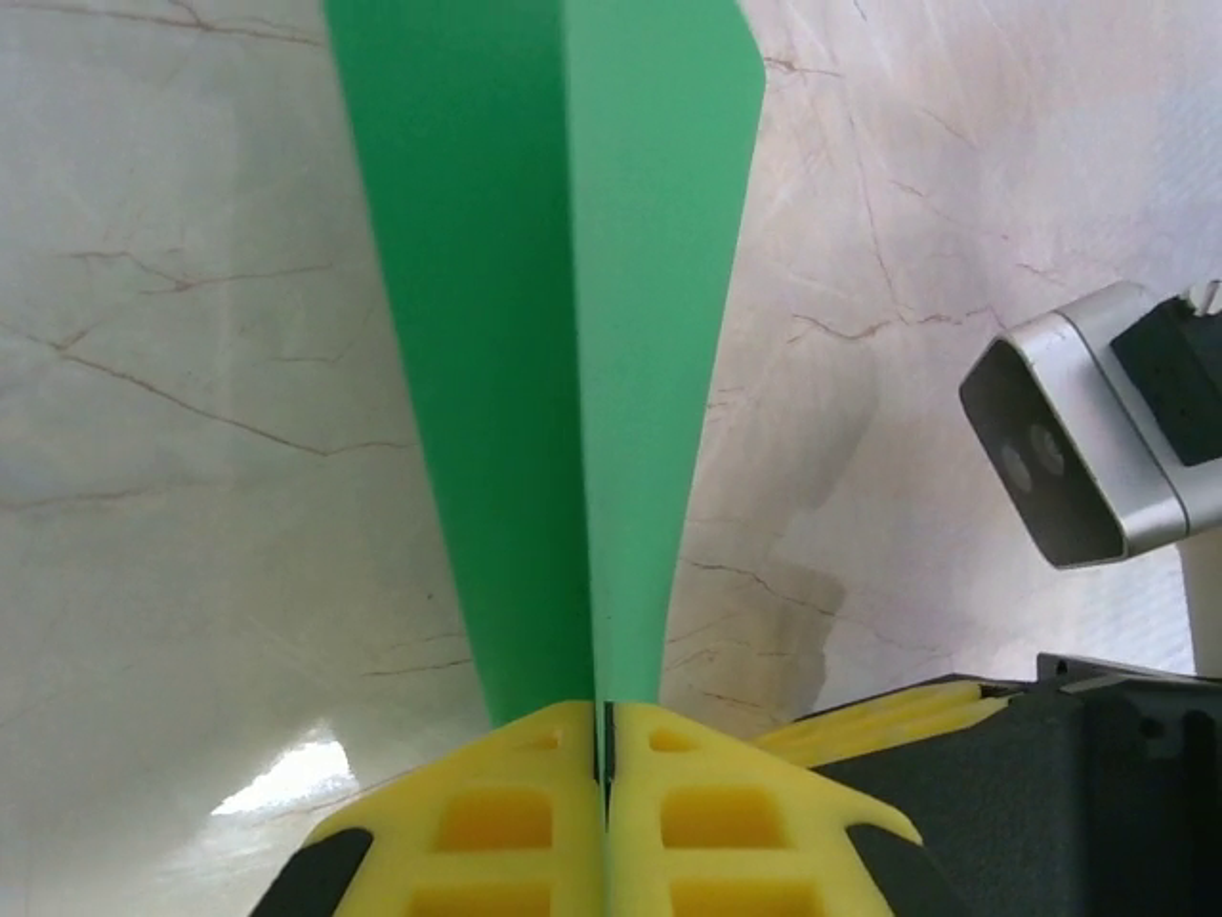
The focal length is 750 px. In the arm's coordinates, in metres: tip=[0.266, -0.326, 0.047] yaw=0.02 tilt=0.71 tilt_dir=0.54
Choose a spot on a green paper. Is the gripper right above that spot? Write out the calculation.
Green paper: at (541, 138)
Going straight down, the gripper lands at: (496, 673)
Error right in the picture ≈ 0.008 m
Error up in the picture ≈ 0.079 m
Picture right, in the arm's axes = (cos(yaw), sin(yaw)) = (cos(0.02), sin(0.02)) = (1.000, 0.020)
Picture up, in the arm's axes = (-sin(yaw), cos(yaw)) = (-0.020, 1.000)
Move = error right × picture right + error up × picture up = 0.008 × (1.000, 0.020) + 0.079 × (-0.020, 1.000) = (0.006, 0.079) m
Target = tip + move = (0.266, -0.326) + (0.006, 0.079) = (0.272, -0.247) m
Length of the move = √(0.006² + 0.079²) = 0.079 m
Lined up (within 0.02 m)? 0.079 ≥ 0.02, so no
